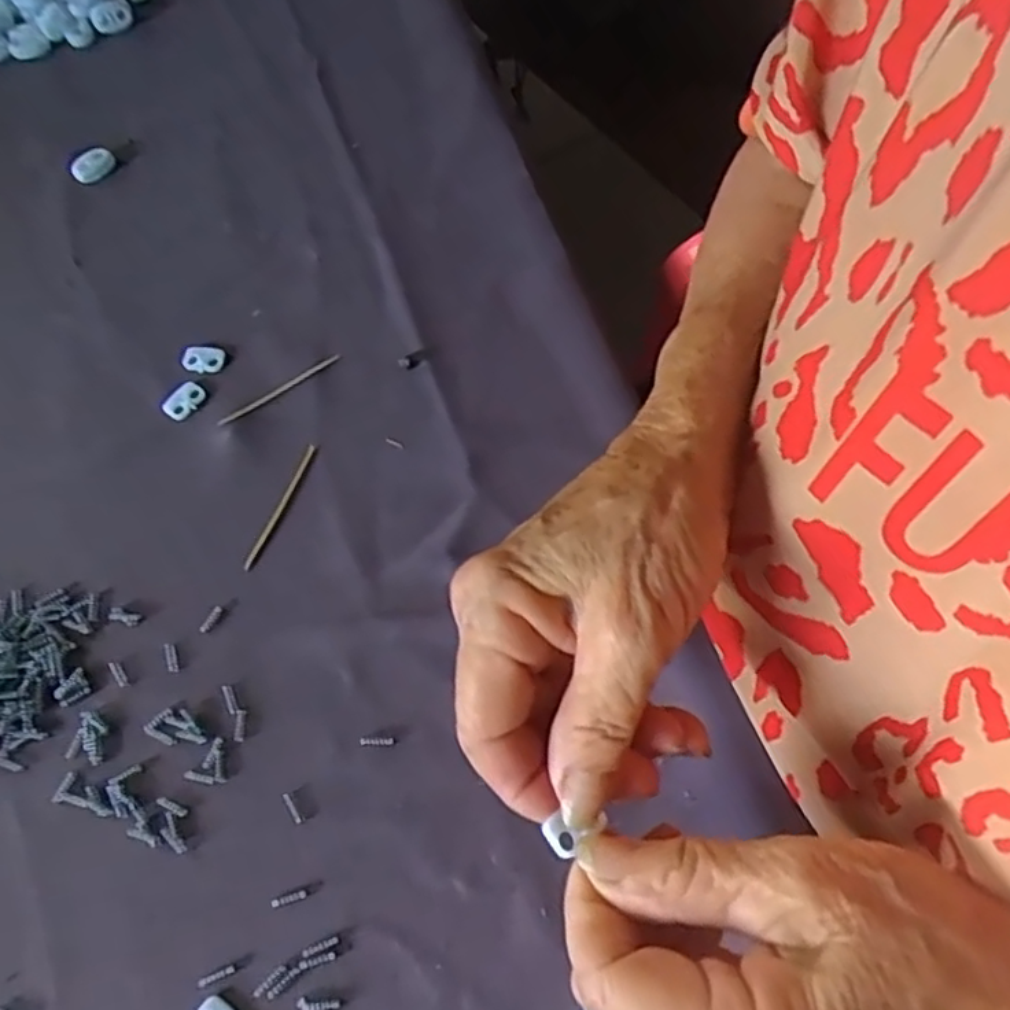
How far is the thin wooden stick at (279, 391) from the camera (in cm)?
36.2
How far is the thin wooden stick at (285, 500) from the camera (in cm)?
34.1
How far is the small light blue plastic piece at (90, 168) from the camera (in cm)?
42.9
